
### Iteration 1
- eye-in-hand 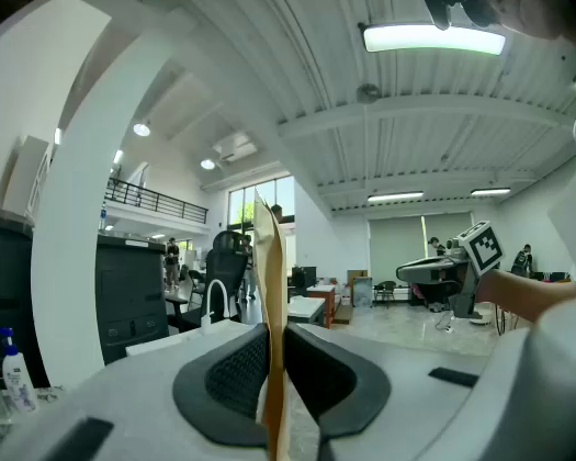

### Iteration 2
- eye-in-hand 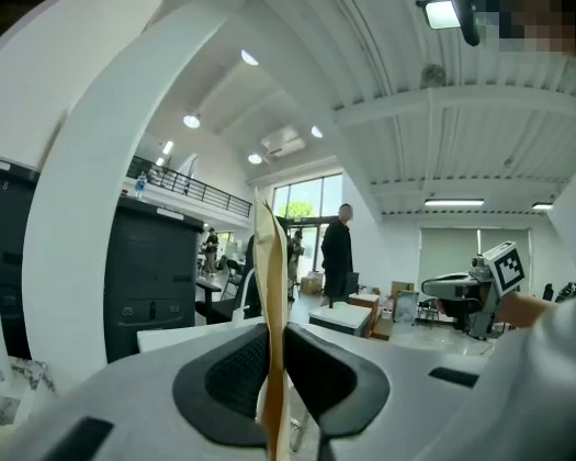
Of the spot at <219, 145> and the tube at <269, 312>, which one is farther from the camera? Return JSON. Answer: {"result": "spot at <219, 145>"}
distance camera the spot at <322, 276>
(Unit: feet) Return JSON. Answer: {"result_ft": 17.5}
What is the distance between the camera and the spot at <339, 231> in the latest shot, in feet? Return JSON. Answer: {"result_ft": 6.9}
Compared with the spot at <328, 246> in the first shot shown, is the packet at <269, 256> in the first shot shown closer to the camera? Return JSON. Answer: {"result": true}
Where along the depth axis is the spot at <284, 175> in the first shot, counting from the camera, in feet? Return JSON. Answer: {"result_ft": 21.7}
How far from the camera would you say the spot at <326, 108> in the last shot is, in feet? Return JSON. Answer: {"result_ft": 5.1}
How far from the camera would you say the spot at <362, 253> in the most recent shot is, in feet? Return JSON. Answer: {"result_ft": 16.2}
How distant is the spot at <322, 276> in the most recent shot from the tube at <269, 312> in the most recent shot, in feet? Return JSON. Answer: {"result_ft": 18.3}
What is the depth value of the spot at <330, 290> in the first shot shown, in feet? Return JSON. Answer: {"result_ft": 9.2}
